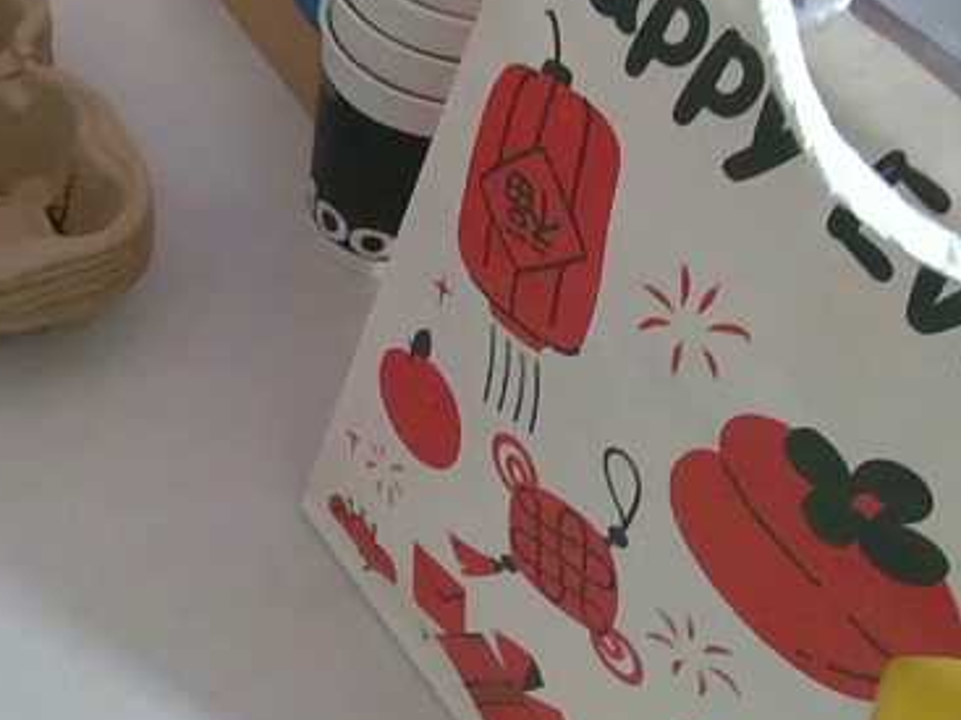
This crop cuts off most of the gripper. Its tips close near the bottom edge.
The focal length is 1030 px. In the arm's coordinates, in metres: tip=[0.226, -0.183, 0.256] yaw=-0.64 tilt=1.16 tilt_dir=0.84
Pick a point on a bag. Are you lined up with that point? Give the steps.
Bag: at (739, 438)
Spot straight below the gripper: below the image
Gap right in the image ≈ 0.081 m
Gap up in the image ≈ 0.072 m
Image right, in the arm's axes = (cos(yaw), sin(yaw)) = (cos(-0.64), sin(-0.64)) = (0.802, -0.597)
Image up, in the arm's axes = (-sin(yaw), cos(yaw)) = (0.597, 0.802)
Move = gap right × image right + gap up × image up = 0.081 × (0.802, -0.597) + 0.072 × (0.597, 0.802) = (0.108, 0.009) m
New position = tip + move = (0.226, -0.183) + (0.108, 0.009) = (0.334, -0.174) m
Distance to move = √(0.108² + 0.009²) = 0.108 m
Lined up (within 0.02 m)? 0.108 ≥ 0.02, so no
